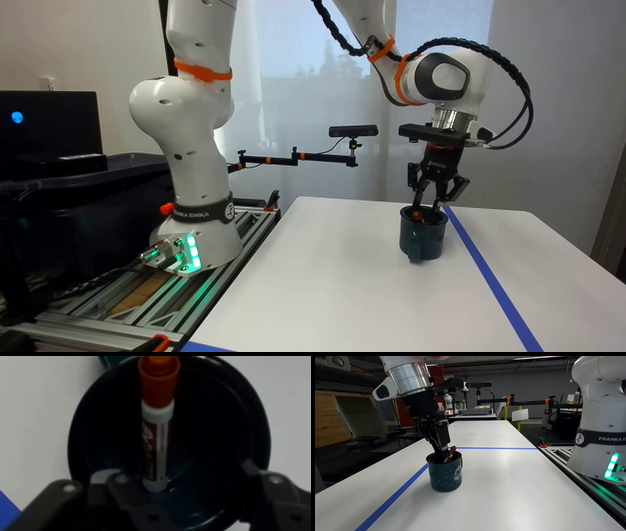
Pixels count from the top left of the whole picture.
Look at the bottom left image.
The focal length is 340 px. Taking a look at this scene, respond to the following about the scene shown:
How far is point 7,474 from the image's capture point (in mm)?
250

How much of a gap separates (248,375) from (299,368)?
0.130ft

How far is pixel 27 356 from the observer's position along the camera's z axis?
0.239 metres

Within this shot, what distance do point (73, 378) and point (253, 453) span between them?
0.447ft

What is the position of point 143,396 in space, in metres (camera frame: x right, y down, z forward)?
(-0.006, -0.023, 0.168)

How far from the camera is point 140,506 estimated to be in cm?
10.4

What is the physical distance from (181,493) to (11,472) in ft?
0.417

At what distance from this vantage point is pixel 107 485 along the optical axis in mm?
123

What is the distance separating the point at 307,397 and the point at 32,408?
207mm

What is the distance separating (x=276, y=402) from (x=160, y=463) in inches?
4.54

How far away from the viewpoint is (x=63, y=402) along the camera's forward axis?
9.78 inches

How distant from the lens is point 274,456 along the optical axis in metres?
0.280

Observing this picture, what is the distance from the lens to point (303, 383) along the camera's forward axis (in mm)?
275

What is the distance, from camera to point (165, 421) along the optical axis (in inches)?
7.10

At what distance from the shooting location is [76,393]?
249mm

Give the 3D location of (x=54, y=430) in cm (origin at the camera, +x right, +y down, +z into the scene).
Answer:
(-7.6, -1.0, 25.1)

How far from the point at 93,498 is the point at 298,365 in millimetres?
213

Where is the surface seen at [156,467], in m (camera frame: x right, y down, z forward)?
(0.000, 0.015, 0.217)

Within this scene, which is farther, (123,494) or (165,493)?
(165,493)
